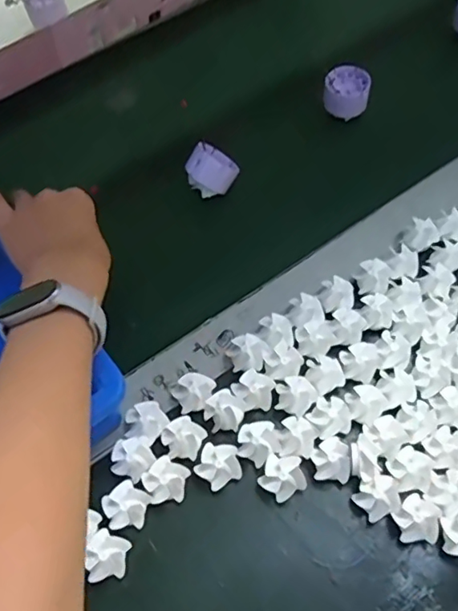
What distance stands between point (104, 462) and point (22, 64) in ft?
1.577

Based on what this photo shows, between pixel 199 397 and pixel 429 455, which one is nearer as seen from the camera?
pixel 429 455

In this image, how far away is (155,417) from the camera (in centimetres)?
41.6

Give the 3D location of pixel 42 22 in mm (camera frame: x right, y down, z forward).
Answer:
(-219, -331, 694)

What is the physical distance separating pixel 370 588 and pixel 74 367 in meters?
0.254

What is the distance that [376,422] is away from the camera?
15.70 inches

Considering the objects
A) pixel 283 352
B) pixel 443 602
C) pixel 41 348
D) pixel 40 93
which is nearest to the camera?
pixel 41 348

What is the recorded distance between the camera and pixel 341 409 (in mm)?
407

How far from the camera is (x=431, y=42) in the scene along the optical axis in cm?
69.6

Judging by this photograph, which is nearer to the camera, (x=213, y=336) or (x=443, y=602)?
(x=443, y=602)

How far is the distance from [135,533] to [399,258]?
31.8 centimetres

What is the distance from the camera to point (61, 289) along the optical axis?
331 mm

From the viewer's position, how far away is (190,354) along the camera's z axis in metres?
0.462

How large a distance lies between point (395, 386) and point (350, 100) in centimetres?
32.7

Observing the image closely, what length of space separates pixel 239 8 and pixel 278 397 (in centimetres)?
58.8

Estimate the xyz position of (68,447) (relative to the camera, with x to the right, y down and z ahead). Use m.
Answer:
(-0.083, 0.074, 0.278)

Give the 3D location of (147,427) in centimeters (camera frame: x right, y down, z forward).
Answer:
(-6.3, 9.5, 41.1)

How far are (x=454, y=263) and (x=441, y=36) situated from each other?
367 millimetres

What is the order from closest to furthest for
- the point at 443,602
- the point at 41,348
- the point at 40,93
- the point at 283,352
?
the point at 41,348, the point at 443,602, the point at 283,352, the point at 40,93

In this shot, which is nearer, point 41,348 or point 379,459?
point 41,348

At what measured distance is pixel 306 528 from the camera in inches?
14.92

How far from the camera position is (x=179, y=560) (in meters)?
0.375

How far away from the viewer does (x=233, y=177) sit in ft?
1.777
